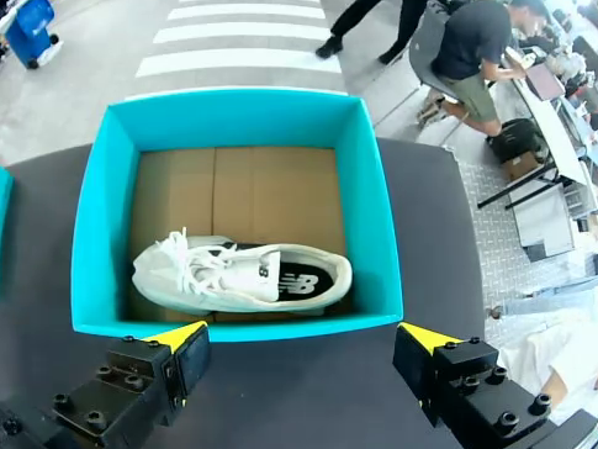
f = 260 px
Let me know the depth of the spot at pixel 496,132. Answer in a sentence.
The range from the camera to the spot at pixel 496,132 is 117.0 centimetres.
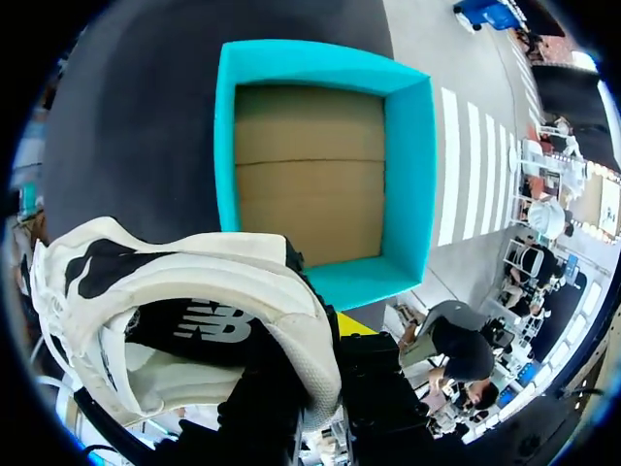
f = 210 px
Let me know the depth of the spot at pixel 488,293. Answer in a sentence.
The range from the camera to the spot at pixel 488,293 is 264.7 centimetres.
